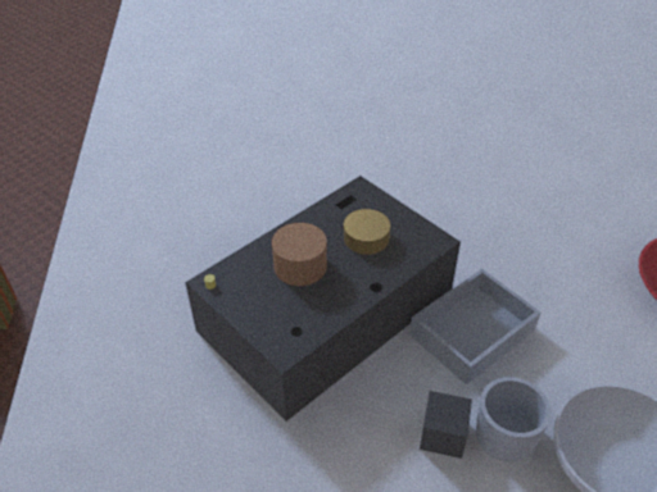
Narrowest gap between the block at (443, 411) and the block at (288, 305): 0.07 m
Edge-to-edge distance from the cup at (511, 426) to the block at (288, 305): 0.10 m
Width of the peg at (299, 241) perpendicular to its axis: 0.04 m
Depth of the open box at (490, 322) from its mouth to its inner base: 0.02 m
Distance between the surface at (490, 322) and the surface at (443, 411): 0.12 m
